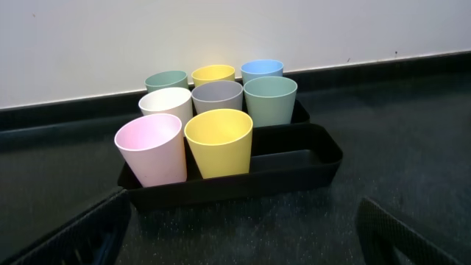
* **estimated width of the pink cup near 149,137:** 6 centimeters
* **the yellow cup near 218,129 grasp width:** 6 centimeters
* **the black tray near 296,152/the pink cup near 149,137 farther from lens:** the black tray
